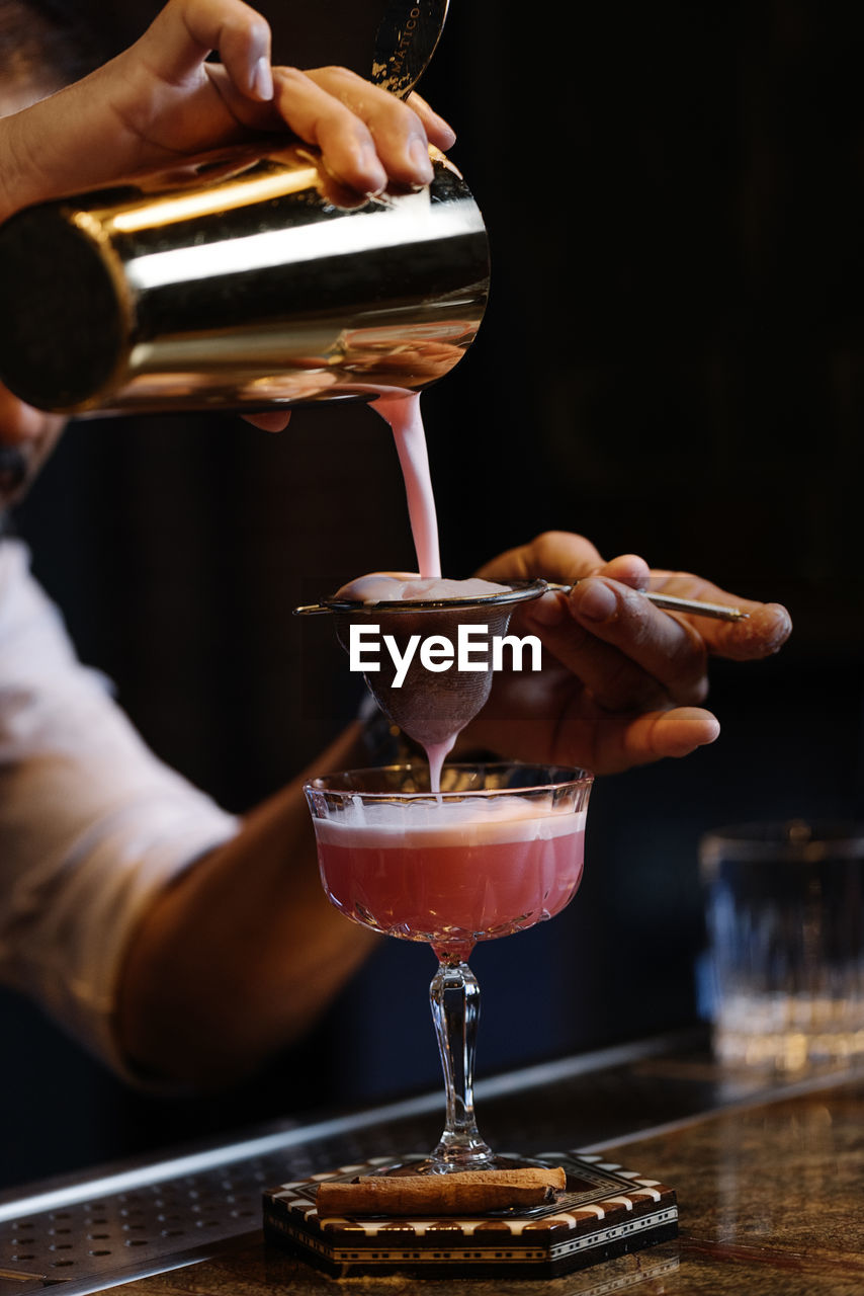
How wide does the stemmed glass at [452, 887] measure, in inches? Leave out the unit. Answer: 3.5
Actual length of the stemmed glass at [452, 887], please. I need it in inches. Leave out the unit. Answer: 5.5
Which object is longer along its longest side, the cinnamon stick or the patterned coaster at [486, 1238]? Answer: patterned coaster
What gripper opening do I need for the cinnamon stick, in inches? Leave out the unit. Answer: 0.5
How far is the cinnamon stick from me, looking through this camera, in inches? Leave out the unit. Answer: 31.8
